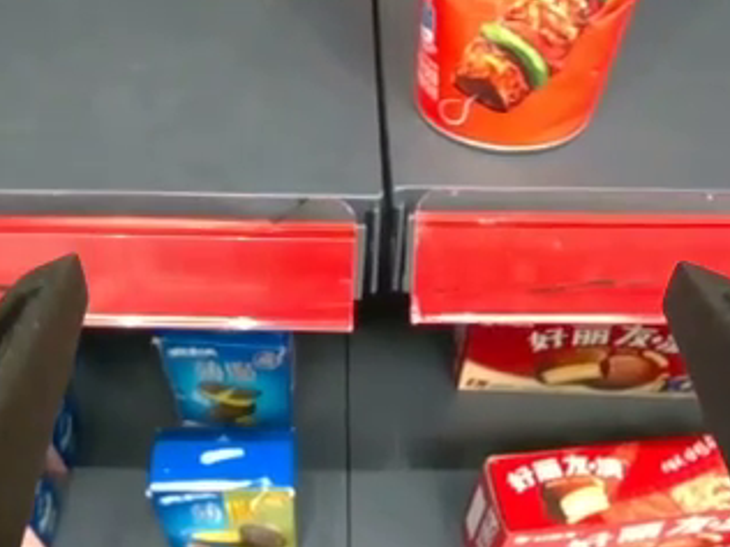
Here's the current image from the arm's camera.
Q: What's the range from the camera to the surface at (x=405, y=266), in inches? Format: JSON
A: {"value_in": 10.3}
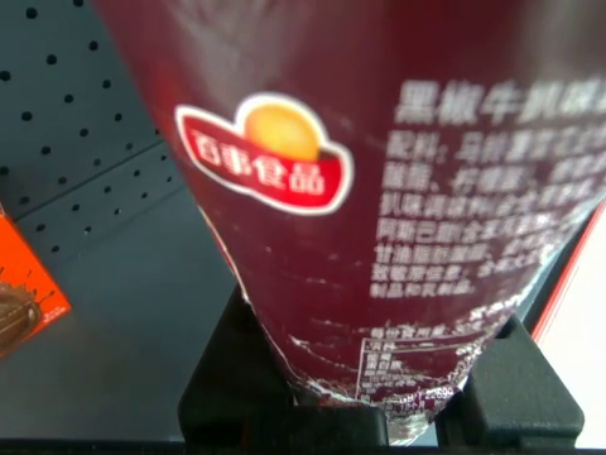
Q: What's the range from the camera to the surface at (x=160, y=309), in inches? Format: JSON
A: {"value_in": 11.7}
